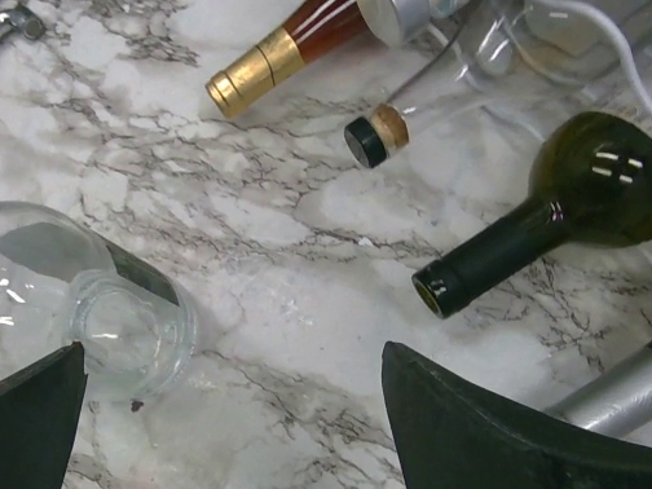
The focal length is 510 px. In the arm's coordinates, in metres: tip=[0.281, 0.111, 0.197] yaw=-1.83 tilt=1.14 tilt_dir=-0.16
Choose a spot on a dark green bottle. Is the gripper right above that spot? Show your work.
Dark green bottle: pixel (597, 171)
Where the gripper would land: (308, 392)
Error right in the picture ~ 0.154 m
Error up in the picture ~ 0.098 m
Picture right, in the arm's axes = (cos(yaw), sin(yaw)) = (cos(-1.83), sin(-1.83)) = (-0.256, -0.967)
Picture up, in the arm's axes = (-sin(yaw), cos(yaw)) = (0.967, -0.256)
Move = error right * picture right + error up * picture up = 0.154 * (-0.256, -0.967) + 0.098 * (0.967, -0.256) = (0.055, -0.174) m
New position = tip + move = (0.281, 0.111) + (0.055, -0.174) = (0.336, -0.063) m
Length of the move = sqrt(0.055**2 + (-0.174)**2) = 0.182 m
Lined up (within 0.02 m)? 0.182 >= 0.02, so no
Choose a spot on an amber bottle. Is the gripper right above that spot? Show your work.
Amber bottle: pixel (326, 21)
Where the gripper would land: (308, 392)
Error right in the picture ~ 0.028 m
Error up in the picture ~ 0.223 m
Picture right, in the arm's axes = (cos(yaw), sin(yaw)) = (cos(-1.83), sin(-1.83)) = (-0.256, -0.967)
Picture up, in the arm's axes = (-sin(yaw), cos(yaw)) = (0.967, -0.256)
Move = error right * picture right + error up * picture up = 0.028 * (-0.256, -0.967) + 0.223 * (0.967, -0.256) = (0.208, -0.084) m
New position = tip + move = (0.281, 0.111) + (0.208, -0.084) = (0.489, 0.027) m
Length of the move = sqrt(0.208**2 + (-0.084)**2) = 0.224 m
Lined up (within 0.02 m)? 0.224 >= 0.02, so no
